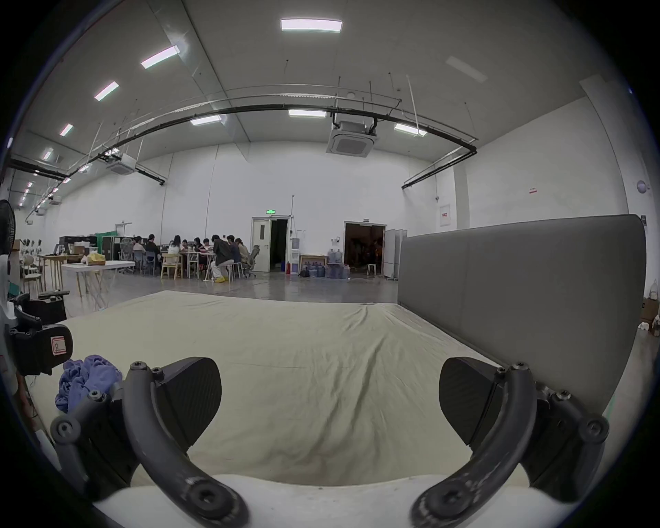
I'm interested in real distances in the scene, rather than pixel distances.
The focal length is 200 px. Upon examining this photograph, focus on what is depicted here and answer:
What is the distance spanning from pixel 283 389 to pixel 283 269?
714.7cm

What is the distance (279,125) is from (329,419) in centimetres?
766.1

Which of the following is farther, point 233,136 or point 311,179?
point 311,179

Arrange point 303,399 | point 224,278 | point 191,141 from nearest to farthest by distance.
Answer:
1. point 303,399
2. point 224,278
3. point 191,141

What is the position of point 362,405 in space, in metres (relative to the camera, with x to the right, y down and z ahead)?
(0.080, 0.353, 0.402)

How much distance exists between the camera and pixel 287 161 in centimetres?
678.7

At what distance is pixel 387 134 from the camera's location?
5896 mm

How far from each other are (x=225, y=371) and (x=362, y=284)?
17.711 feet

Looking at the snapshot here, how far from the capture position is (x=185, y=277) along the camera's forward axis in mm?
4663

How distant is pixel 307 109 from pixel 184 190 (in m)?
6.473

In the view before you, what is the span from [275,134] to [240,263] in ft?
16.530

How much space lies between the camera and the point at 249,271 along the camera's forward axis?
5978 millimetres

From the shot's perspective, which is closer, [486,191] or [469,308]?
[469,308]

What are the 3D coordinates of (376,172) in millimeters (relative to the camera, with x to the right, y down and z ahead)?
(1869, -3695, 7222)

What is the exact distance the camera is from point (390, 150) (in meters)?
6.977

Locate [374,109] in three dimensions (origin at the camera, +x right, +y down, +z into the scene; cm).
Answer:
(127.6, -447.8, 440.2)

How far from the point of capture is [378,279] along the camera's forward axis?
684.6cm

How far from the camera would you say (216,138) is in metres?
5.831

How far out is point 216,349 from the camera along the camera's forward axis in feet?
1.984

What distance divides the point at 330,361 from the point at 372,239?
750.0 cm

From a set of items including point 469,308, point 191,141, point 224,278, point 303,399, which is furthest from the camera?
point 191,141

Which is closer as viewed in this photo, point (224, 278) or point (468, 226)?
point (224, 278)

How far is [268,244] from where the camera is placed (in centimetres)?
708.1
